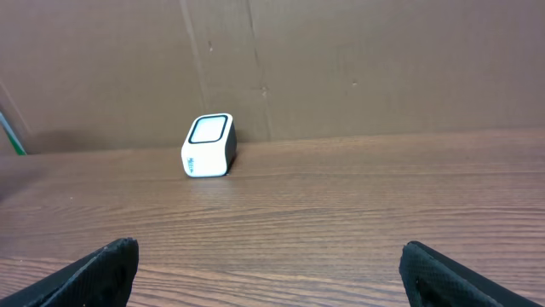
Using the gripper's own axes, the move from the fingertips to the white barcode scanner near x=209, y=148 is 12 cm left, 14 cm down and 40 cm forward.
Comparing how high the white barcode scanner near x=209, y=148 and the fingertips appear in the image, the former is higher.
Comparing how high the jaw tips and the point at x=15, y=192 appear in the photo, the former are lower.
